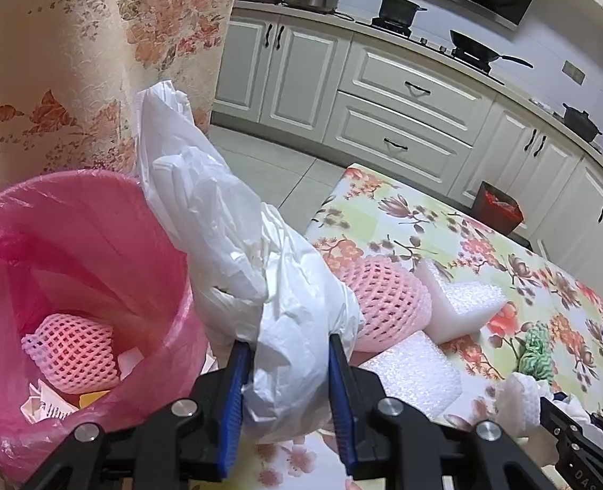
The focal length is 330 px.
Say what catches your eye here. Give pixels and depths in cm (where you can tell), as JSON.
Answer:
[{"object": "pink foam net", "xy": [74, 351]}, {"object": "crumpled white plastic bag", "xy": [247, 256], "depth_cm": 10.8}]

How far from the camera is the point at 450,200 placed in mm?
1675

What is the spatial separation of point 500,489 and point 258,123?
192.2cm

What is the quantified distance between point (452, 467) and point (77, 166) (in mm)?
373

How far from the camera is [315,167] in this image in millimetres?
1743

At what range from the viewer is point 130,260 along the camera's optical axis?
0.30 m

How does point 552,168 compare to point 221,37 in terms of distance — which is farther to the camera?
point 552,168

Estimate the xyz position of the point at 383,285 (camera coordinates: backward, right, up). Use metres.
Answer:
(-0.243, 0.062, -0.030)

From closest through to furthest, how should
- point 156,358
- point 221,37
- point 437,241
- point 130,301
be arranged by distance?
point 156,358 < point 130,301 < point 437,241 < point 221,37

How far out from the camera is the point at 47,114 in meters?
0.22

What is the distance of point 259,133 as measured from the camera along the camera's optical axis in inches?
72.22

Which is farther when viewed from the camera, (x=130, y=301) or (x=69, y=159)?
(x=130, y=301)

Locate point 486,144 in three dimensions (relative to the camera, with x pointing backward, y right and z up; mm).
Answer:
(-1423, 936, 520)

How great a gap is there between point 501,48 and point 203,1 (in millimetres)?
1958

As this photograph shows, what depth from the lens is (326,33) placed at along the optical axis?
137.0 cm

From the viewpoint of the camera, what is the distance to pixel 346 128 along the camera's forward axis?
5.388 feet

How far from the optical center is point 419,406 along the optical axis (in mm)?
184

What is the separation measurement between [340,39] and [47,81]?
4.924ft
